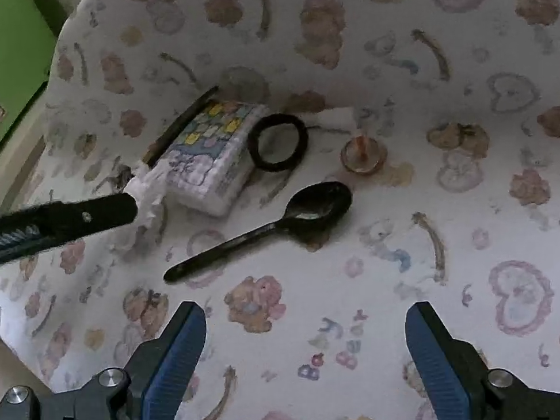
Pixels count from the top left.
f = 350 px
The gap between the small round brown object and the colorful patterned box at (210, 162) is 4.8 cm.
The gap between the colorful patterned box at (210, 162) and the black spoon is 1.5 cm.
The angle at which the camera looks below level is 53°.
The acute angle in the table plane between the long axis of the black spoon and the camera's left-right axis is 9°.
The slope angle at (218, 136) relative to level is 2°.
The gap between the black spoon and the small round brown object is 1.6 cm.
